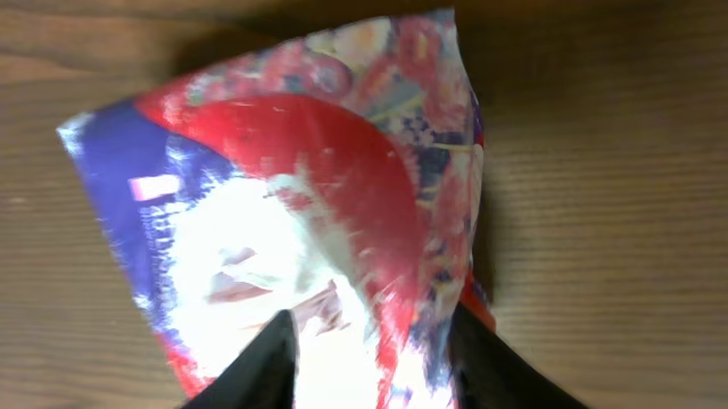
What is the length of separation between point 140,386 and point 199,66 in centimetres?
18.2

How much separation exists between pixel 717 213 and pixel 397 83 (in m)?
0.139

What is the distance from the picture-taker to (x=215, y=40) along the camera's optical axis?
141 mm

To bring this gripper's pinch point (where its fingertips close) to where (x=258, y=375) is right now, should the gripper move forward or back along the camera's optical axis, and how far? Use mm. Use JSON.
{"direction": "back", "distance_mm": 28}

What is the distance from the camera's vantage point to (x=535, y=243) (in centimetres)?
15.2

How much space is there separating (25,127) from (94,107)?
0.038 metres

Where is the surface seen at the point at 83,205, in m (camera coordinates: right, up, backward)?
(-0.131, -0.001, -0.173)

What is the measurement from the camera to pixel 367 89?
3.49 inches

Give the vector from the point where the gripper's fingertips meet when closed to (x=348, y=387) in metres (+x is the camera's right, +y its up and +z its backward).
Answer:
(-0.003, -0.011, 0.004)

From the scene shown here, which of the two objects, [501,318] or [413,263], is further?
[501,318]

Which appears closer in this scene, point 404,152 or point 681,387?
point 404,152

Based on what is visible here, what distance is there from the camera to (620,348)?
163 mm

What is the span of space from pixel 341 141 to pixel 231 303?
50mm

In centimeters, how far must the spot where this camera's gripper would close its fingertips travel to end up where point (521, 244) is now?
9.0

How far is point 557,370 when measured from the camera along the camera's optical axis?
0.560ft

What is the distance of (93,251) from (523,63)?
0.210m

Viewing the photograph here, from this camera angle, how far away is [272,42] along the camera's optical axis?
0.452 ft

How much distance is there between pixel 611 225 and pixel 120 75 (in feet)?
0.681

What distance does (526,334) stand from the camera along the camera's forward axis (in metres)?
0.166

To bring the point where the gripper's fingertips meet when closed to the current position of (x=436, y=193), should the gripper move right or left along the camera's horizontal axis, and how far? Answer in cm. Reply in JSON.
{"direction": "right", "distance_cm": 1.8}

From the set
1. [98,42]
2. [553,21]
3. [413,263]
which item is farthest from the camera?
[98,42]

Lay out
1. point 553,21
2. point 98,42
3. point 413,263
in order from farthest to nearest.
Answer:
point 98,42 > point 553,21 > point 413,263

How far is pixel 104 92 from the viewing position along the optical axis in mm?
153

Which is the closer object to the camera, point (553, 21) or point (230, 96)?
point (230, 96)

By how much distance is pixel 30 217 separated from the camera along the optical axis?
179 mm

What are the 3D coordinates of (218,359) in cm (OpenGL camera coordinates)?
(-3.8, -4.2, -9.7)

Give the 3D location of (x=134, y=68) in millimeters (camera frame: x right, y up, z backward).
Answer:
(-92, 55, -148)
